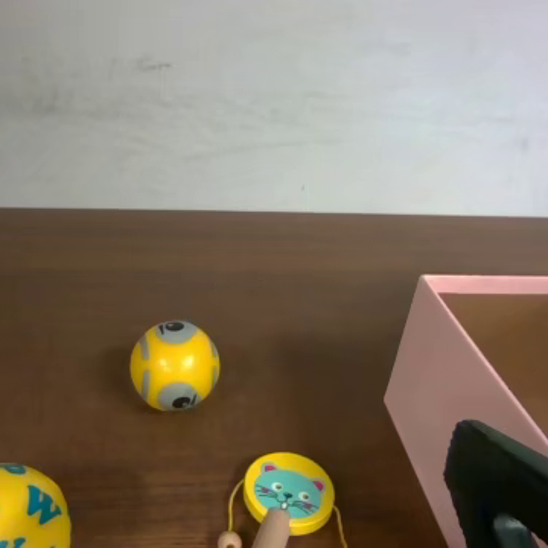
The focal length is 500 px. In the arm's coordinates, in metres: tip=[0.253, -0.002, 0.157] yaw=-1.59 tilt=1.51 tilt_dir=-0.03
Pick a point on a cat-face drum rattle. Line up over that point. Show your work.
Cat-face drum rattle: pixel (291, 490)
Where the gripper would land: below the image
Gap right in the image ≈ 0.048 m
Gap up in the image ≈ 0.111 m
Image right, in the arm's axes = (cos(yaw), sin(yaw)) = (cos(-1.59), sin(-1.59)) = (-0.019, -1.000)
Image up, in the arm's axes = (-sin(yaw), cos(yaw)) = (1.000, -0.019)
Move = gap right · image right + gap up · image up = 0.048 · (-0.019, -1.000) + 0.111 · (1.000, -0.019) = (0.110, -0.050) m
New position = tip + move = (0.253, -0.002) + (0.110, -0.050) = (0.363, -0.052) m
Length of the move = √(0.110² + (-0.050)²) = 0.121 m
Already lined up (within 0.02 m)? 0.121 ≥ 0.02, so no
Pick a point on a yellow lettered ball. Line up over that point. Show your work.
Yellow lettered ball: pixel (19, 510)
Where the gripper would land: below the image
Gap right in the image ≈ -0.078 m
Gap up in the image ≈ 0.065 m
Image right, in the arm's axes = (cos(yaw), sin(yaw)) = (cos(-1.59), sin(-1.59)) = (-0.019, -1.000)
Image up, in the arm's axes = (-sin(yaw), cos(yaw)) = (1.000, -0.019)
Move = gap right · image right + gap up · image up = -0.078 · (-0.019, -1.000) + 0.065 · (1.000, -0.019) = (0.066, 0.077) m
New position = tip + move = (0.253, -0.002) + (0.066, 0.077) = (0.319, 0.075) m
Length of the move = √(0.066² + 0.077²) = 0.101 m
Already lined up (within 0.02 m)? 0.101 ≥ 0.02, so no
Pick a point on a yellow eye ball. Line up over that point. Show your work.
Yellow eye ball: pixel (172, 366)
Where the gripper would land: below the image
Gap right in the image ≈ -0.022 m
Gap up in the image ≈ 0.171 m
Image right, in the arm's axes = (cos(yaw), sin(yaw)) = (cos(-1.59), sin(-1.59)) = (-0.019, -1.000)
Image up, in the arm's axes = (-sin(yaw), cos(yaw)) = (1.000, -0.019)
Move = gap right · image right + gap up · image up = -0.022 · (-0.019, -1.000) + 0.171 · (1.000, -0.019) = (0.171, 0.019) m
New position = tip + move = (0.253, -0.002) + (0.171, 0.019) = (0.424, 0.017) m
Length of the move = √(0.171² + 0.019²) = 0.172 m
Already lined up (within 0.02 m)? 0.172 ≥ 0.02, so no
